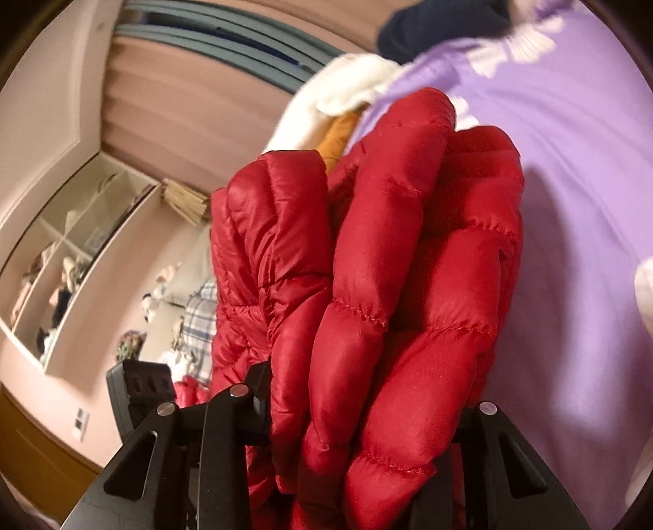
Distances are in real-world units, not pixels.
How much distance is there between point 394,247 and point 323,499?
3.45 inches

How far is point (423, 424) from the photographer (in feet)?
0.178

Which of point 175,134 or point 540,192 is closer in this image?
point 540,192

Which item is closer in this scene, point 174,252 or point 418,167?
point 418,167

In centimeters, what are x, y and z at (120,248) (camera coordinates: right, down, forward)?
(-129.7, -21.9, 117.4)

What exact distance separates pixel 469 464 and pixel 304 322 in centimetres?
7.6

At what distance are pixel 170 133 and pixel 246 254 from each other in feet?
5.039

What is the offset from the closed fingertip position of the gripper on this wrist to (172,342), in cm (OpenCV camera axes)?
(-72.1, 22.7, 85.6)

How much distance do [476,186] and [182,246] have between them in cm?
169.7

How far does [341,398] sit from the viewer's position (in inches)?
2.57

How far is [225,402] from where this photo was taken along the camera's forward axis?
7.5 cm

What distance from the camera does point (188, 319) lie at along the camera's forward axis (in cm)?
96.7

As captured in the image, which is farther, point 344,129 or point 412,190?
point 344,129

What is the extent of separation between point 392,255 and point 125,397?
0.711 feet

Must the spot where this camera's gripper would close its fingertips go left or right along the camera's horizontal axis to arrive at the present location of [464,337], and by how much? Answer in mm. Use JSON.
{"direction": "right", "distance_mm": 34}

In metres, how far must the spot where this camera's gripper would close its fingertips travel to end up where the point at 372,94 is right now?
0.438

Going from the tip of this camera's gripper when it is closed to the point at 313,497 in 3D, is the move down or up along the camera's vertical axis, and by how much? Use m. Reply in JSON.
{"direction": "down", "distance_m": 0.038}

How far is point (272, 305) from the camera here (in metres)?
0.092

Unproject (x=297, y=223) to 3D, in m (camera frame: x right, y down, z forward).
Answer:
(-0.012, -0.021, 0.086)

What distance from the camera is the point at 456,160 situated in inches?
3.56

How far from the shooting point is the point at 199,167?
1.242m

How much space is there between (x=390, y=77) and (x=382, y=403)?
1.598 ft

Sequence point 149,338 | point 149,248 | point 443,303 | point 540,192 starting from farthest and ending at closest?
point 149,248 → point 149,338 → point 540,192 → point 443,303

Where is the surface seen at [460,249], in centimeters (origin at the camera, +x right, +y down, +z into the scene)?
(4.0, -1.1, 7.2)

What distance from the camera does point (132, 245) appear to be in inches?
49.59

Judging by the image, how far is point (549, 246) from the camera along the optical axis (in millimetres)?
119

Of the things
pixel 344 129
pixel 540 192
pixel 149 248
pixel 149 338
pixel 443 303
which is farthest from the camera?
pixel 149 248
